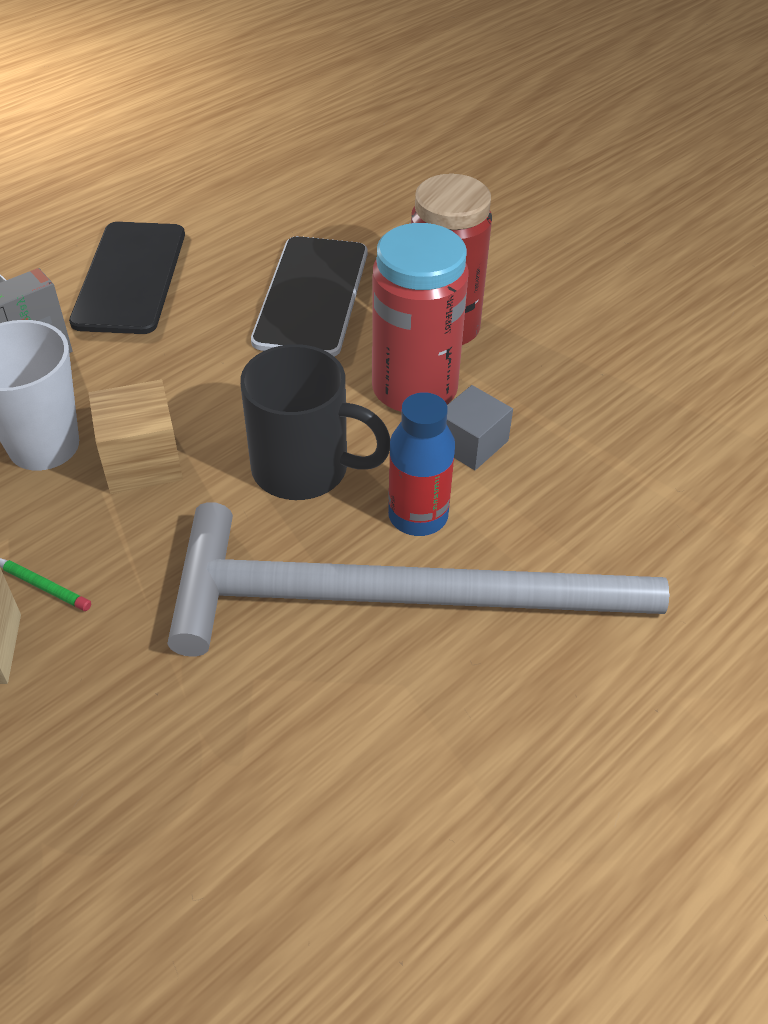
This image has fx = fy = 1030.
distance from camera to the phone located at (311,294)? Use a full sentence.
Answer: Relative to the camera, the phone located at (311,294) sits at a depth of 90.2 cm.
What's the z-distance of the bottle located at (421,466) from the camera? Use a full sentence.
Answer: The picture puts the bottle located at (421,466) at a depth of 68.1 cm.
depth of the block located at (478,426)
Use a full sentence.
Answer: From the viewpoint of this photo, the block located at (478,426) is 75.8 cm away.
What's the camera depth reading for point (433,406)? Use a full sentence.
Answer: The depth of point (433,406) is 67.1 cm.
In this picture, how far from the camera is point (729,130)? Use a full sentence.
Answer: Measured from the camera, point (729,130) is 111.2 cm away.
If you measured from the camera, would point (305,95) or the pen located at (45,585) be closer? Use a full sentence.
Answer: Between point (305,95) and the pen located at (45,585), the one closer to the camera is the pen located at (45,585).
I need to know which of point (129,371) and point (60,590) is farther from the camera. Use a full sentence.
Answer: Looking at point (129,371) and point (60,590), the one further back is point (129,371).
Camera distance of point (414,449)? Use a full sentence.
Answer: The picture puts point (414,449) at a depth of 67.6 cm.
